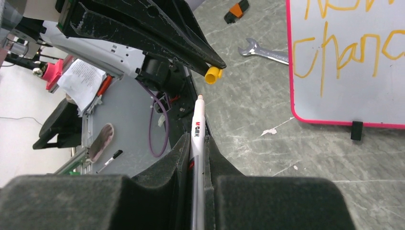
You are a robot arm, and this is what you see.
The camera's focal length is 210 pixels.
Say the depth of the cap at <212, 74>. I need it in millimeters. ~184mm.
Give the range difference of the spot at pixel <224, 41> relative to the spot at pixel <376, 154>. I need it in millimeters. ~260mm.
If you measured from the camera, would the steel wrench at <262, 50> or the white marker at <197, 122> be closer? The white marker.
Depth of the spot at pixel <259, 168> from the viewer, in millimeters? ~406mm.
